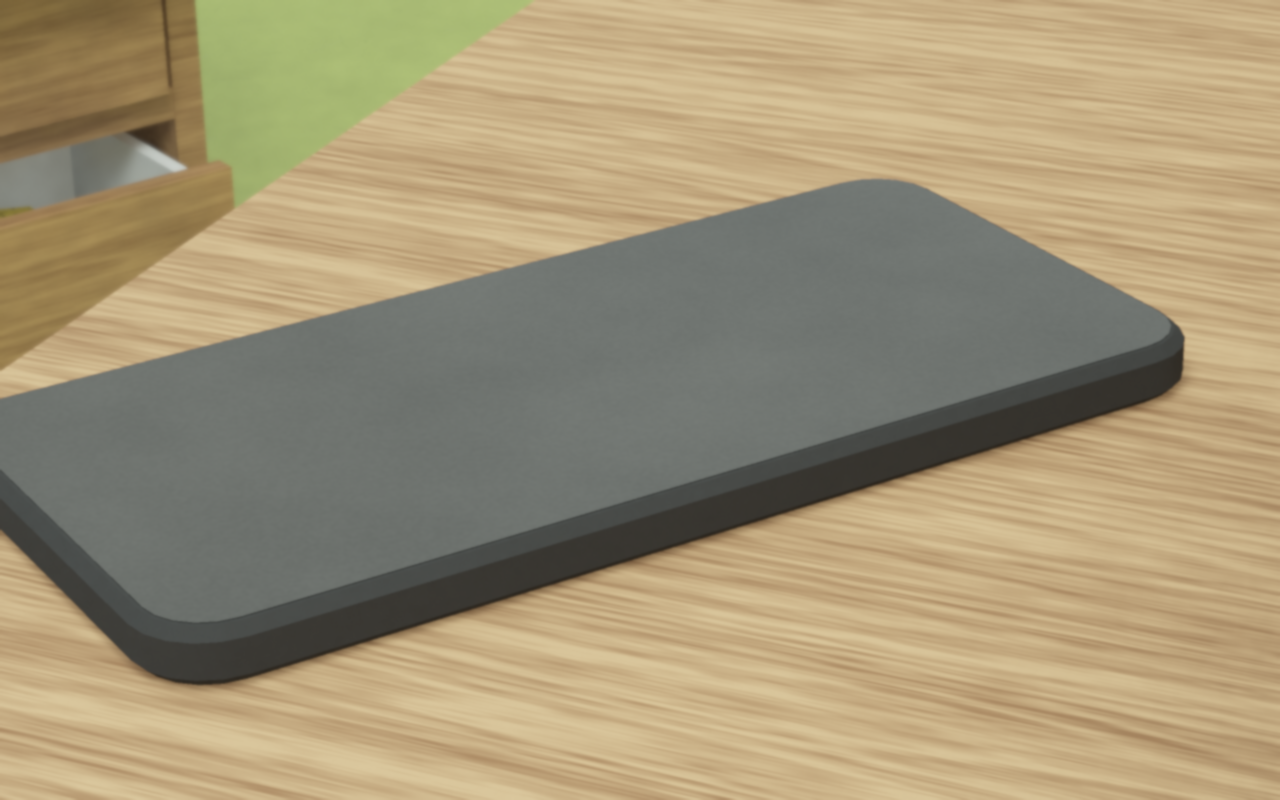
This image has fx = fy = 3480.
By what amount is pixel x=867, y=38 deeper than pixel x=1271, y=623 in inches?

About 7.5 inches.

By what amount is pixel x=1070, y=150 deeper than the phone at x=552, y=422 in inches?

About 4.2 inches.

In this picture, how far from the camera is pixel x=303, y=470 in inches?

Estimated at 17.4 inches.

